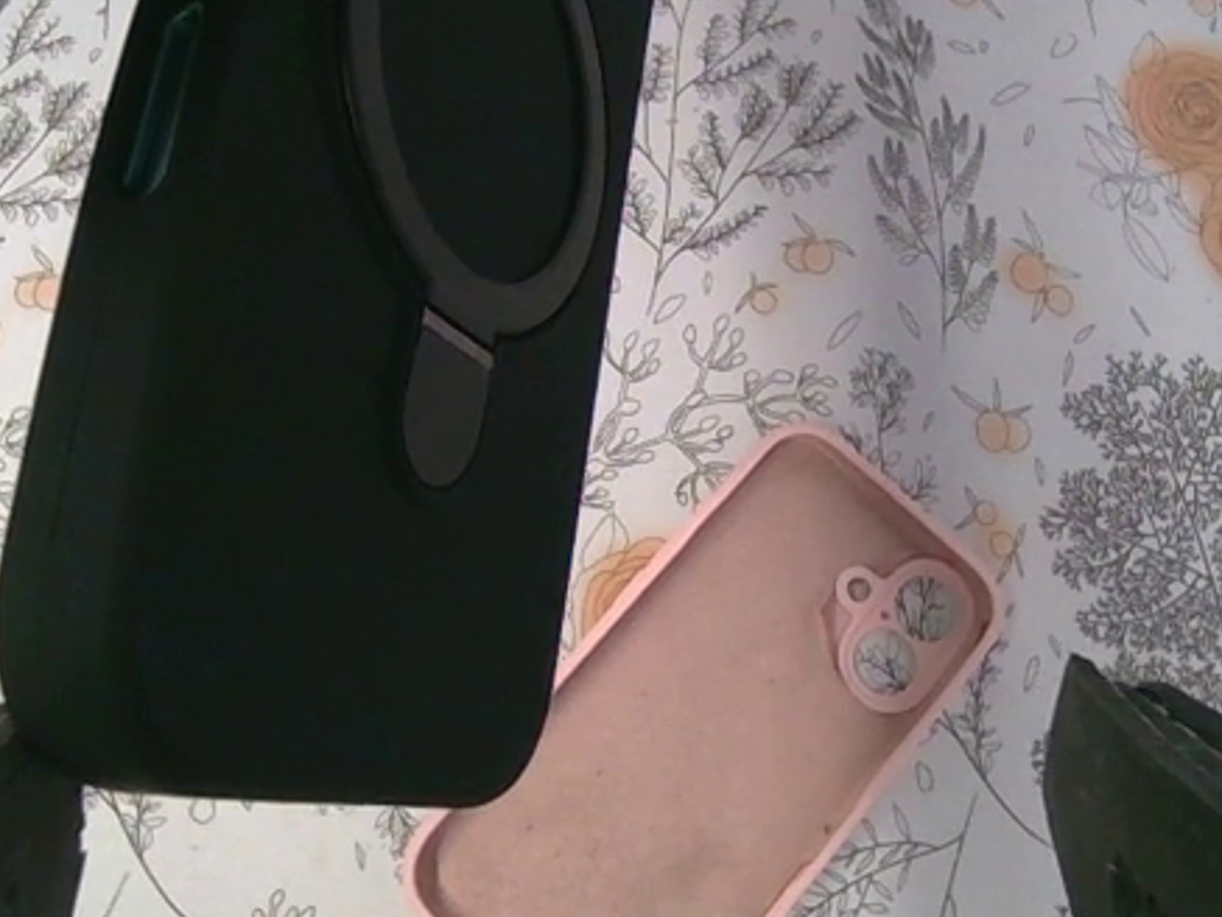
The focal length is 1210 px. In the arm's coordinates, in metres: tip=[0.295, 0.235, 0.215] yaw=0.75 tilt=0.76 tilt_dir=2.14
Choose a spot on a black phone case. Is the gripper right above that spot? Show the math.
Black phone case: at (278, 610)
Where the gripper would land: (529, 745)
Offset right in the image ≈ -0.026 m
Offset up in the image ≈ 0.012 m
Image right, in the arm's axes = (cos(yaw), sin(yaw)) = (cos(0.75), sin(0.75)) = (0.732, 0.682)
Image up, in the arm's axes = (-sin(yaw), cos(yaw)) = (-0.682, 0.732)
Move = offset right * image right + offset up * image up = -0.026 * (0.732, 0.682) + 0.012 * (-0.682, 0.732) = (-0.027, -0.009) m
New position = tip + move = (0.295, 0.235) + (-0.027, -0.009) = (0.268, 0.226) m
Distance to move = sqrt((-0.027)^2 + (-0.009)^2) = 0.028 m
Lined up (within 0.02 m)? 0.028 >= 0.02, so no
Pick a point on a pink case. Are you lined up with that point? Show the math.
Pink case: at (756, 680)
Where the gripper would land: (529, 745)
Offset right in the image ≈ 0.072 m
Offset up in the image ≈ 0.011 m
Image right, in the arm's axes = (cos(yaw), sin(yaw)) = (cos(0.75), sin(0.75)) = (0.732, 0.682)
Image up, in the arm's axes = (-sin(yaw), cos(yaw)) = (-0.682, 0.732)
Move = offset right * image right + offset up * image up = 0.072 * (0.732, 0.682) + 0.011 * (-0.682, 0.732) = (0.045, 0.057) m
New position = tip + move = (0.295, 0.235) + (0.045, 0.057) = (0.340, 0.292) m
Distance to move = sqrt(0.045^2 + 0.057^2) = 0.073 m
Lined up (within 0.02 m)? 0.073 >= 0.02, so no
